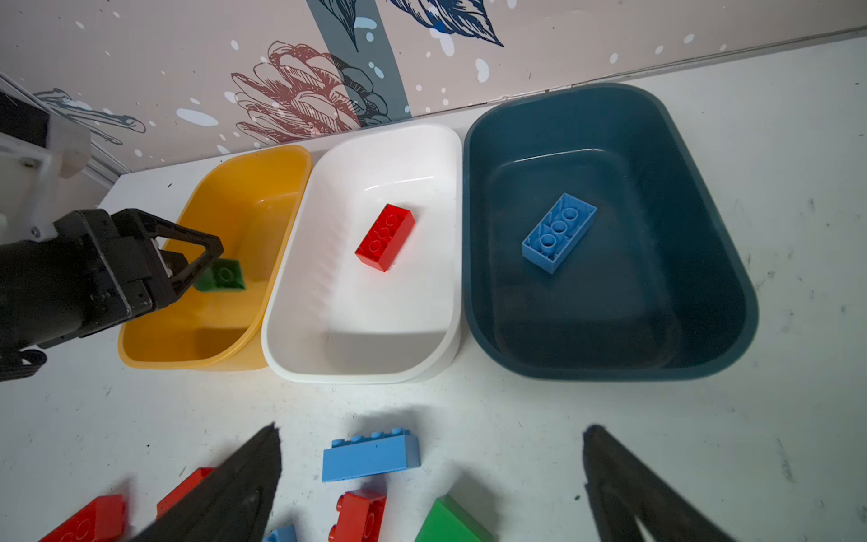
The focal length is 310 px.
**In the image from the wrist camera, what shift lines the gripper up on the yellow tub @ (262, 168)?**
Left by 21.1cm; up by 1.8cm

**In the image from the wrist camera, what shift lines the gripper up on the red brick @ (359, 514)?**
Left by 4.6cm; down by 13.7cm

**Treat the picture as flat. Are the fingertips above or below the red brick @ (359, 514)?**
Above

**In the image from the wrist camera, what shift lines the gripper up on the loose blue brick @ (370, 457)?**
Left by 4.1cm; down by 11.9cm

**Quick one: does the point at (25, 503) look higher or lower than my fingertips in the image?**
Lower

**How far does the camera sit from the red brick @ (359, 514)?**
19.8cm

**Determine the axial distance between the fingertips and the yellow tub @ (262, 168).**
33.7cm

